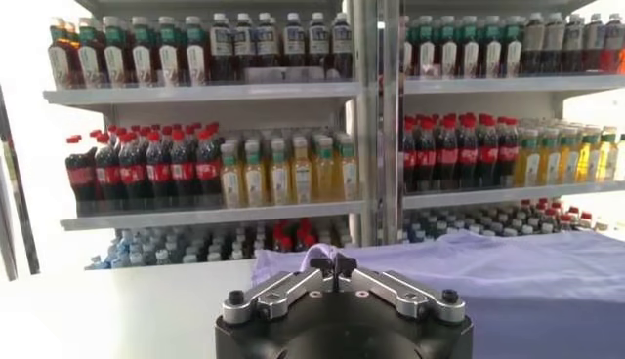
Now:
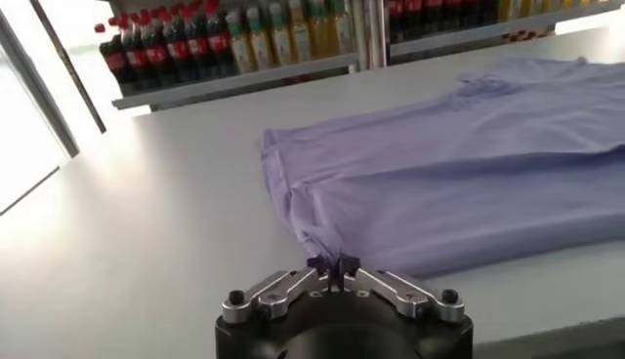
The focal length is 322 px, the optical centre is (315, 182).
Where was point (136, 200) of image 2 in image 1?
out of view
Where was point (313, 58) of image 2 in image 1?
[314, 200]
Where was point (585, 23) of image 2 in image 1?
[590, 195]
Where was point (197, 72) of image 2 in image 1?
[176, 200]
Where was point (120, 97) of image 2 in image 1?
[73, 216]
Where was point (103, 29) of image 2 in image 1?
[76, 141]
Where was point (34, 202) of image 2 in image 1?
out of view
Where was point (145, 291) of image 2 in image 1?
out of view
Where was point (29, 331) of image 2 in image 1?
out of view
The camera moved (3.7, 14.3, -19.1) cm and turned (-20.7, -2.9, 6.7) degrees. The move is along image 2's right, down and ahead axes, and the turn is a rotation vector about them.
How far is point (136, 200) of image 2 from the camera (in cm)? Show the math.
Same point in image 1: out of view, so can't triangulate
Depth by eye ≈ 37.7 cm
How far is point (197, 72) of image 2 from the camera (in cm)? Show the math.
Same point in image 1: (176, 200)
Lens distortion: small
Corrected for the turn = (176, 200) rotated by (20.7, 2.9, -6.7) degrees = (186, 98)
Shift in y = 98 − 72 = 26 px
Pixels from centre = 98 − 182 = -84 px
Depth = (focal length × move down − pixels from centre × move ahead) / shift = (322 × 14.3 − (-84) × (-19.1)) / 26 = (4604.6 − 1604.4) / 26 = 3000.2 / 26 = 115.4 cm
